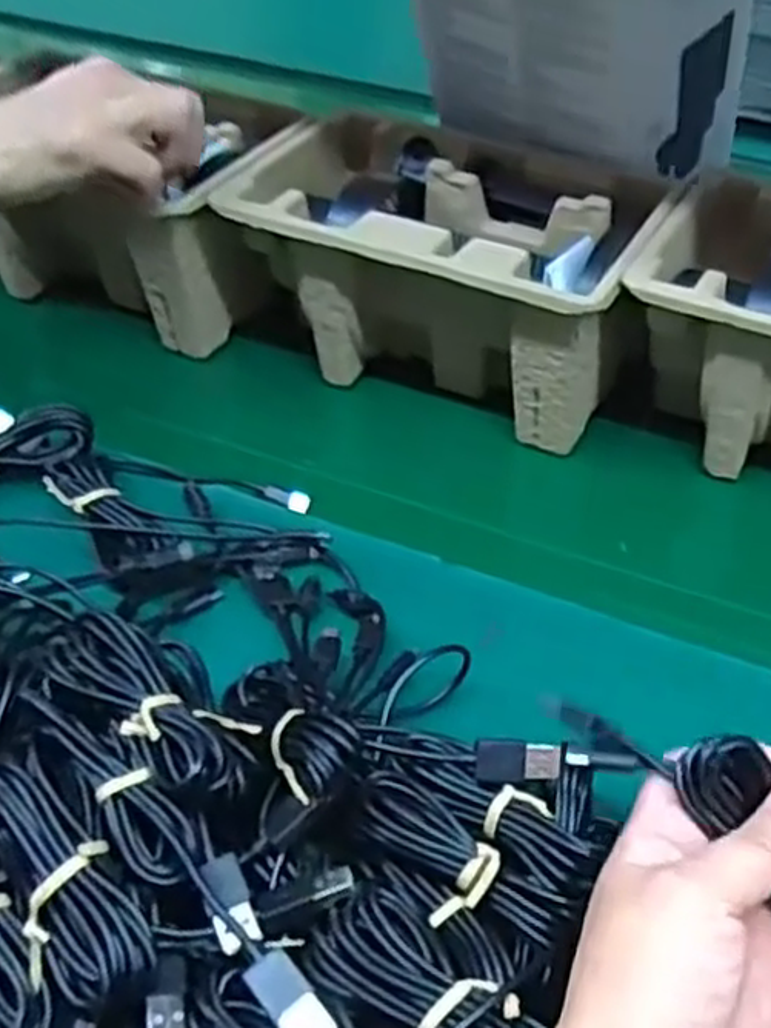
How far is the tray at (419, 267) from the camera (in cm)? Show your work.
Edge pixels: (212, 195), (642, 327)
Physical span: about 25.9 cm
Span in the image = sqrt((642 - 212)^2 + (327 - 195)^2) = 450 px
Focal length: about 1030 px
Depth = focal length * physical span / span in the image = 1030 * 25.9 / 450 = 59.3 cm
